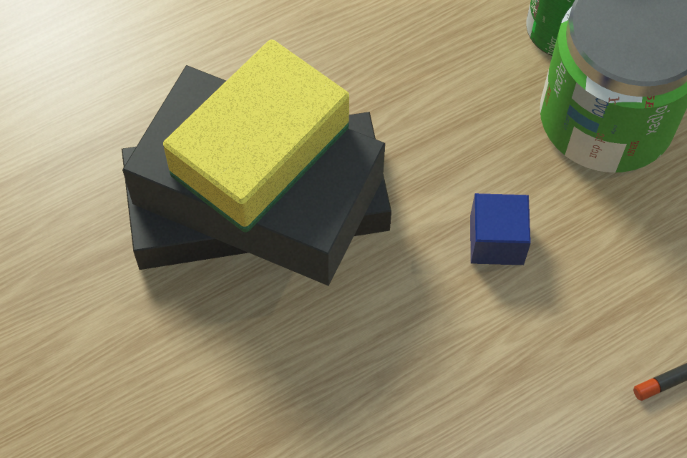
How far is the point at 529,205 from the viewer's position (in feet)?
2.53

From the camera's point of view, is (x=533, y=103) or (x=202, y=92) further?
(x=533, y=103)

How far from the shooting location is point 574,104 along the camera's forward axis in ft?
2.52

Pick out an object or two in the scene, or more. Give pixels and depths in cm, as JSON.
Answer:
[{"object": "sponge", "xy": [257, 134], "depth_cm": 70.4}]

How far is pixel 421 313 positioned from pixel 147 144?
0.19 m

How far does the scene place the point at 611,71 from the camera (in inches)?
28.80

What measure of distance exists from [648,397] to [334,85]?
0.842ft

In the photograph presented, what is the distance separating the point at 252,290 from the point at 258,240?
0.175 feet

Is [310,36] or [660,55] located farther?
[310,36]

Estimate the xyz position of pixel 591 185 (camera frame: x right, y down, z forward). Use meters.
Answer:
(0.157, -0.027, 0.814)

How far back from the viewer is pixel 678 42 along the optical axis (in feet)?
2.43

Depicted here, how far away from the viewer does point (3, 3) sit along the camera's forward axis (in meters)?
0.88

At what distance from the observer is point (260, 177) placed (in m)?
0.69

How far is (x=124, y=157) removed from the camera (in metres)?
0.79

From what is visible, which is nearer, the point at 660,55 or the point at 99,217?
the point at 660,55

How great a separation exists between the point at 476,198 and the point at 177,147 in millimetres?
188

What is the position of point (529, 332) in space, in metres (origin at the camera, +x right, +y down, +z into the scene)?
(0.111, 0.062, 0.769)

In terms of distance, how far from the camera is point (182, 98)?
757 mm
